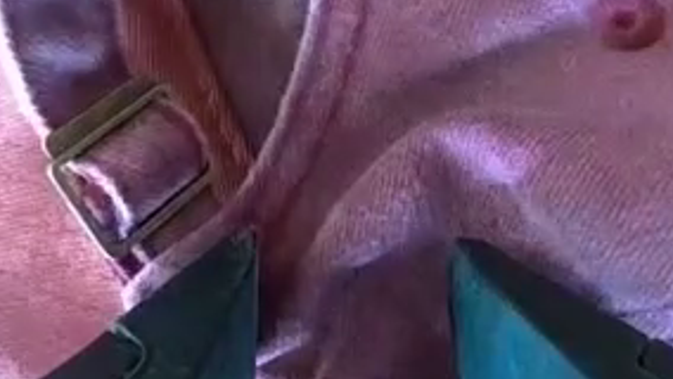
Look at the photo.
As the crow flies, the crown cloth located at [354, 363] to the surface at [221, 17] is sixty-one millimetres.
As the crow flies, the surface at [5, 349] to the strap buckle located at [129, 166] is forty-two millimetres.
As the crow flies, the surface at [434, 347] to the surface at [617, 81] is forty-nine millimetres.
As the crow flies, the surface at [112, 370] to the surface at [536, 313] is forty-four millimetres.
Seen from the camera, the crown cloth located at [354, 363] lies at a depth of one hundred twenty-one millimetres.
Out of the strap buckle located at [129, 166] and the surface at [536, 313], the one further from the camera is the strap buckle located at [129, 166].
The depth at the surface at [5, 349] is one hundred thirty millimetres.
